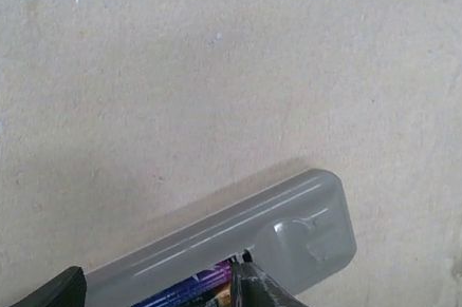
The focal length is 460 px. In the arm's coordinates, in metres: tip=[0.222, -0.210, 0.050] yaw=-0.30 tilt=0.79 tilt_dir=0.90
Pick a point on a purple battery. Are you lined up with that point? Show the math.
Purple battery: pixel (209, 277)
Spot straight below the gripper: (144, 255)
Gap right in the picture ≈ 0.026 m
Gap up in the picture ≈ -0.011 m
Picture right, in the arm's axes = (cos(yaw), sin(yaw)) = (cos(-0.30), sin(-0.30)) = (0.955, -0.296)
Picture up, in the arm's axes = (-sin(yaw), cos(yaw)) = (0.296, 0.955)
Move = gap right * picture right + gap up * picture up = 0.026 * (0.955, -0.296) + (-0.011) * (0.296, 0.955) = (0.022, -0.018) m
Target = tip + move = (0.222, -0.210) + (0.022, -0.018) = (0.244, -0.228) m
Length of the move = sqrt(0.022^2 + (-0.018)^2) = 0.028 m
Lined up (within 0.02 m)? 0.028 >= 0.02, so no
